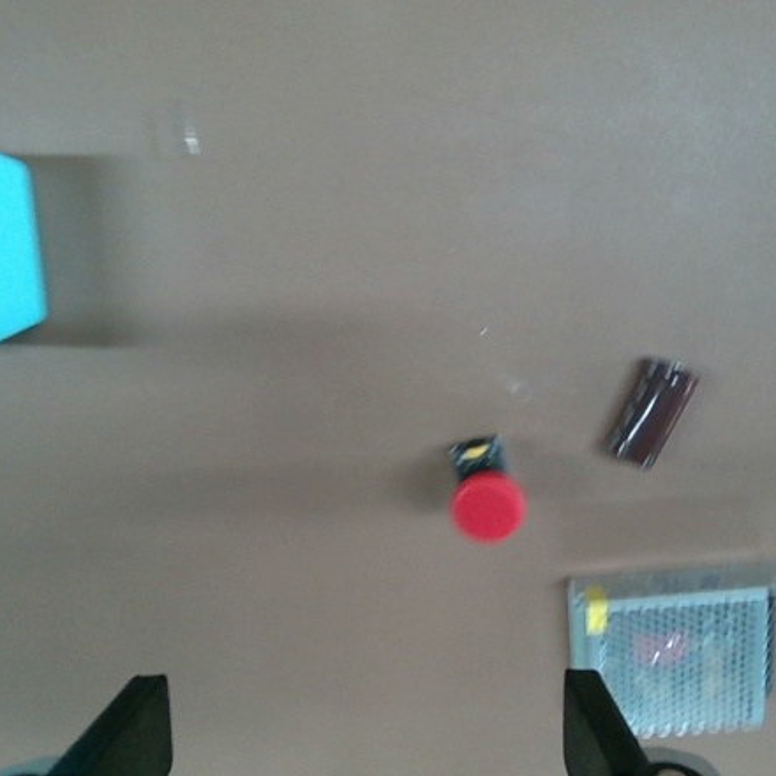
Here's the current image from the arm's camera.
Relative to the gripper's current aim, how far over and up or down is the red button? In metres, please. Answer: right 0.049, up 0.005
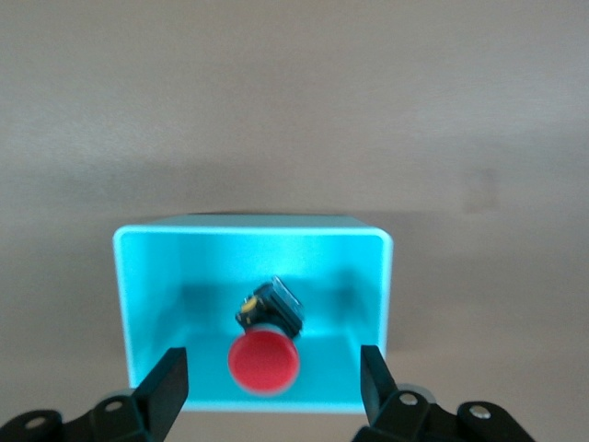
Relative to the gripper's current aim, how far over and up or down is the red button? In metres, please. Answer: left 0.007, down 0.013
